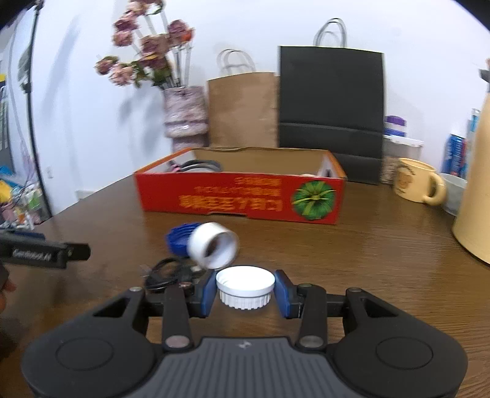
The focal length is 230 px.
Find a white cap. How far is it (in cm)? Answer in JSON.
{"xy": [245, 286], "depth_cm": 12.1}
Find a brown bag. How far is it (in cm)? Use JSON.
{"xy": [244, 100], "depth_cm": 54.0}
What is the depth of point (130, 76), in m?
0.472
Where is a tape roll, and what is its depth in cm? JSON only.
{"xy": [211, 256], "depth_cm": 23.8}
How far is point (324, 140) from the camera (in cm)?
47.5
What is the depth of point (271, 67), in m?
0.525
